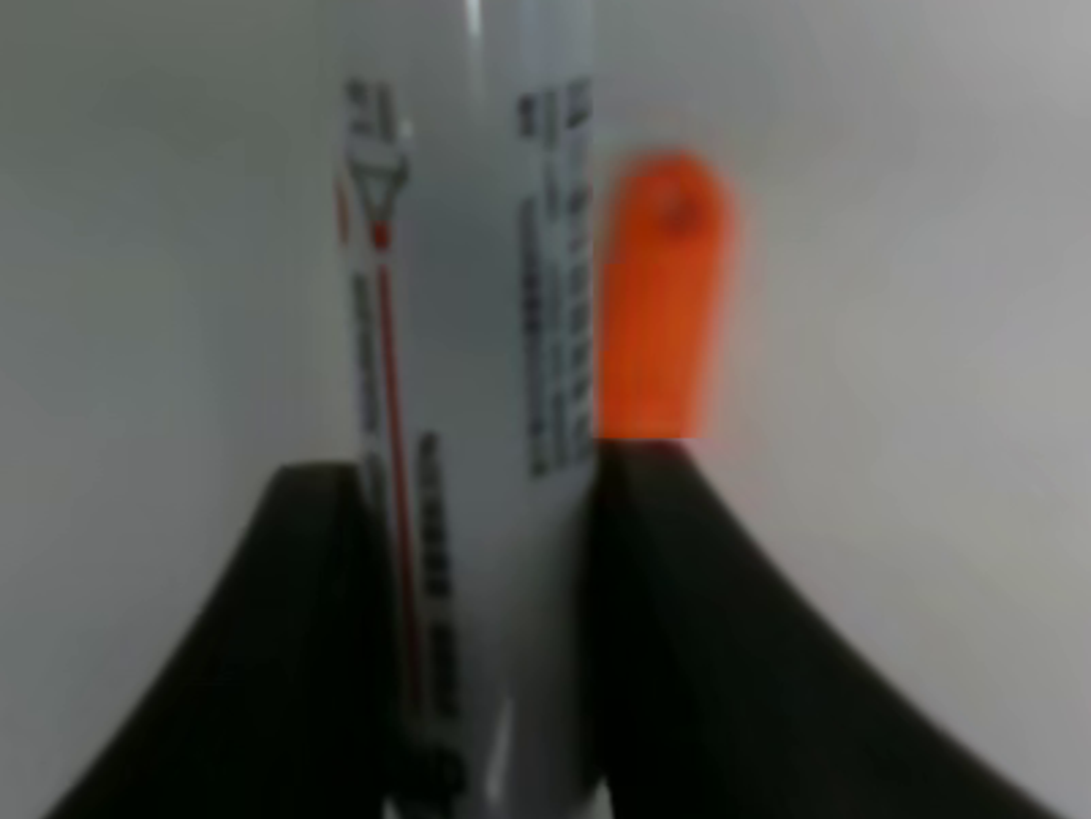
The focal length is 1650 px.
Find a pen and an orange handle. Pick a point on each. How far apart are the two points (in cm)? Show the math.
Pen: at (452, 251), depth ≈ 9.6 cm
Orange handle: at (665, 297), depth ≈ 19.7 cm
Gap across the image ≈ 2.8 cm
Depth gap = 19.7 − 9.6 = 10.1 cm
Distance = √(gap across the image² + depth gap²) = √(2.8² + 10.1²) = 10.5 cm
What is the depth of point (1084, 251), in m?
0.193
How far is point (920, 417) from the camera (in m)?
0.198
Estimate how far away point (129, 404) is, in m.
0.216
